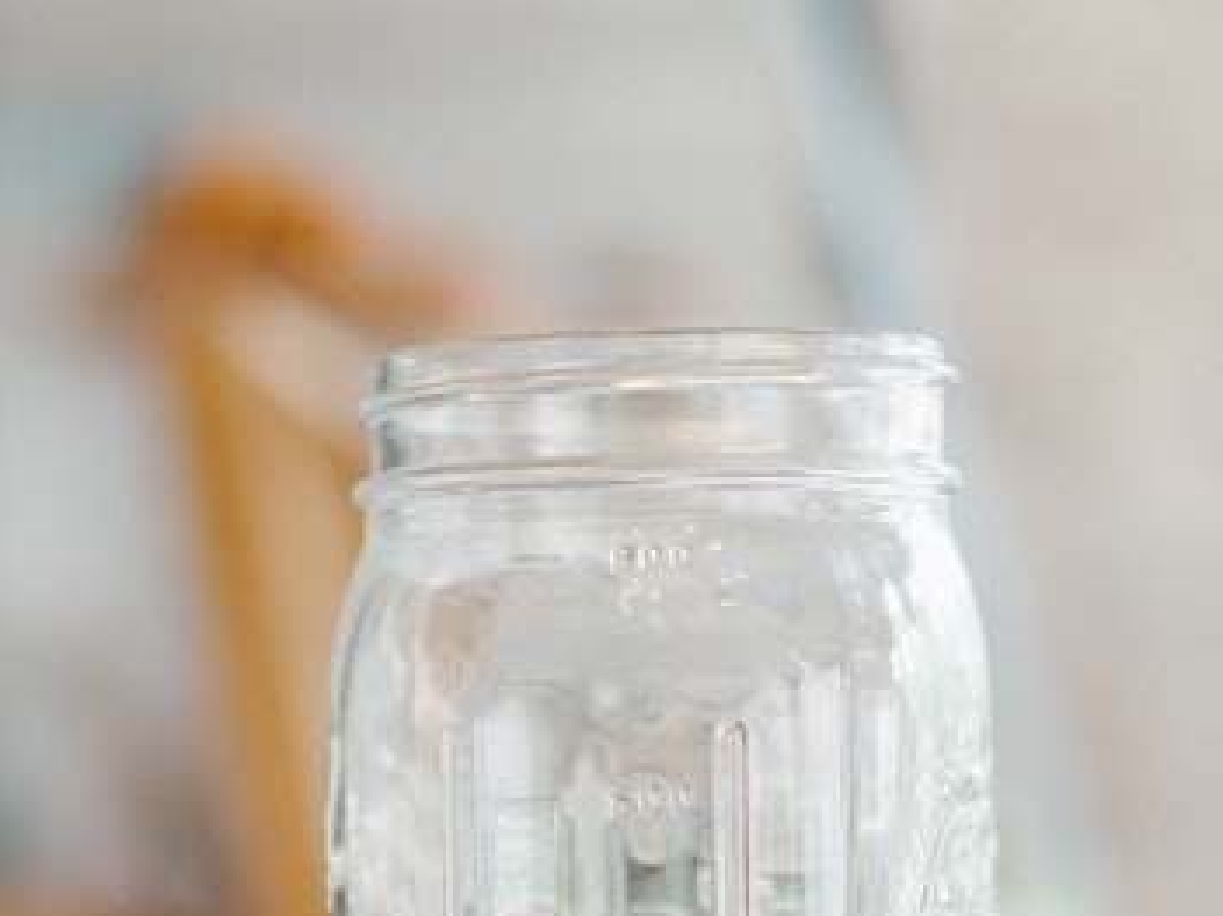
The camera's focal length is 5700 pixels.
Input: Estimate how far from the lens the jar rim located at (x=653, y=356) is.
Output: I'd estimate 32.6 inches.
Input: Please tell me the depth of pixel (x=660, y=844) as seen from the camera.
Output: Pixel (x=660, y=844) sits about 32.5 inches away.
Input: distance camera pixel (x=939, y=736)
Output: Maybe 32.8 inches.
Input: Depth to pixel (x=778, y=896), please.
Output: About 32.1 inches from the camera.
Input: Please verify whether the lens is less than 20 inches from pixel (x=820, y=712). (Y/N)
Output: N
Input: For the log: distance between pixel (x=778, y=896) and the jar rim located at (x=653, y=356)?
Output: They're about 3.2 inches apart.
